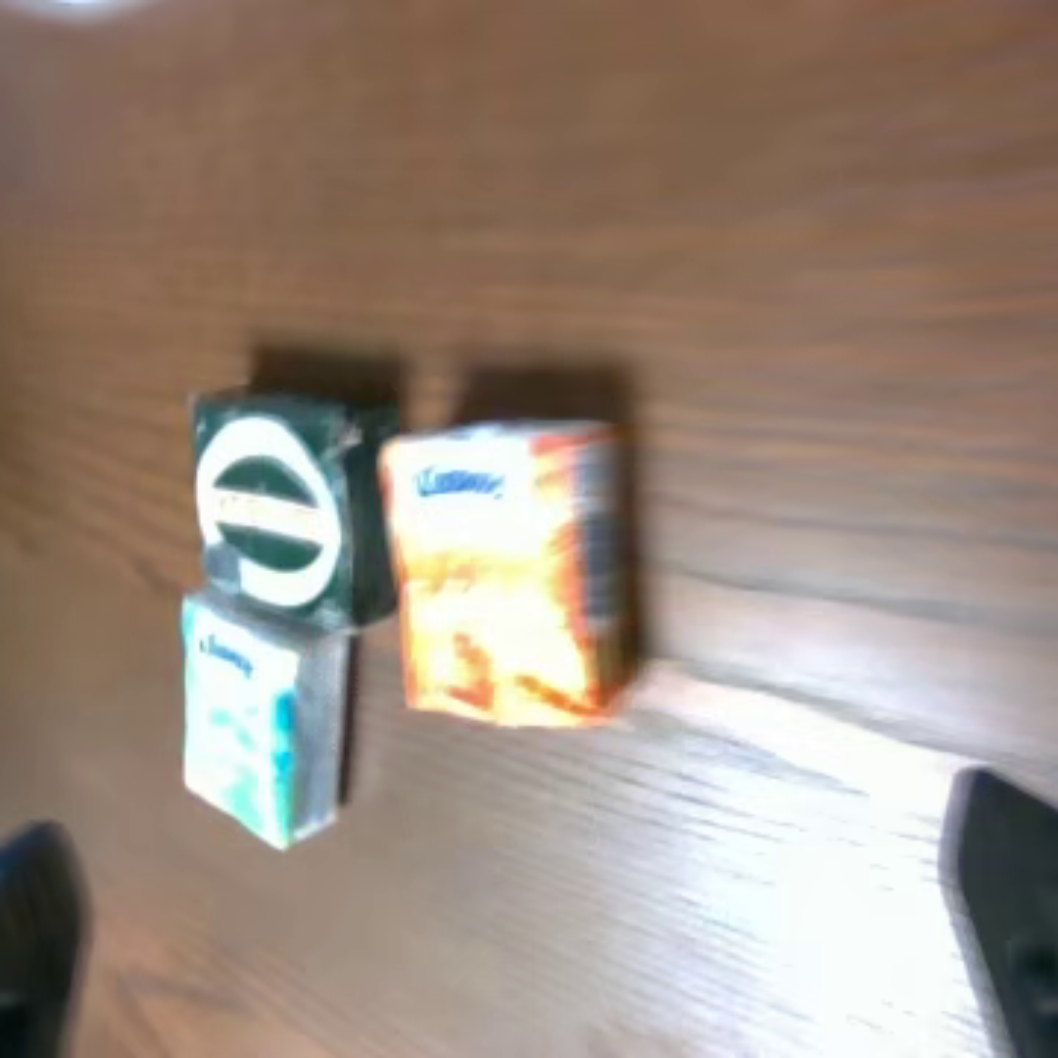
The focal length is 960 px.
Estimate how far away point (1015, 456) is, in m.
0.187
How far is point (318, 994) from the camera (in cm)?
36.4
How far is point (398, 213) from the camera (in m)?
0.256
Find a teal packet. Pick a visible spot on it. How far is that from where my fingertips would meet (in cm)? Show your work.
Where the fingertips would meet: pixel (483, 875), depth ≈ 9.5 cm
Teal packet: pixel (268, 665), depth ≈ 28.8 cm
Ahead = object depth - fingertip depth = 28.8 - 9.5 = 19.3 cm
Right of the fingertips ≈ -6.5 cm
Down from the fingertips ≈ 0.8 cm
Straight-line distance = √(ahead² + right² + down²) = √(19.3² + (-6.5)² + 0.8²) = 20.4 cm
